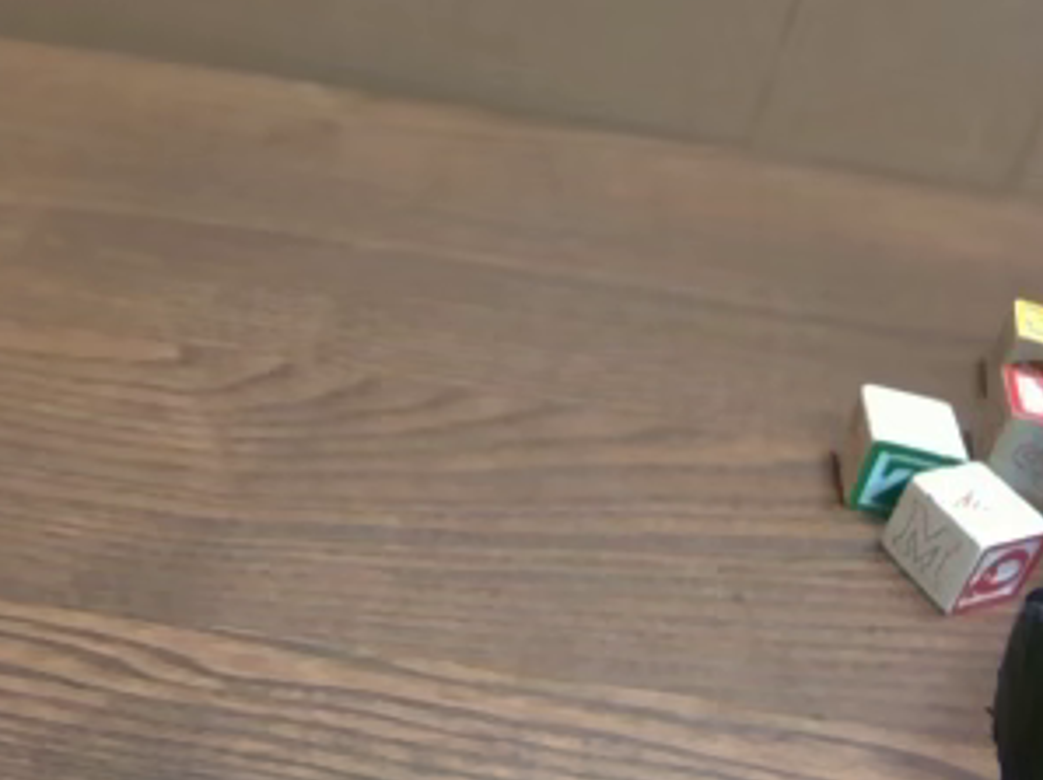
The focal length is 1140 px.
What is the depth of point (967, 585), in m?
0.331
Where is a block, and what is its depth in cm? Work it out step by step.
Pixel: (967, 529)
Opposite edges: (917, 585), (1011, 491)
Size in the image = √((1011 − 917)² + (585 − 491)²) = 133 px
Real size ≈ 4.0 cm
Distance = focal length × real size / size in the image = 1140 × 4.0 / 133 = 34.3 cm
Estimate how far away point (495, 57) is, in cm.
61.1
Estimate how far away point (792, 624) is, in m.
0.328
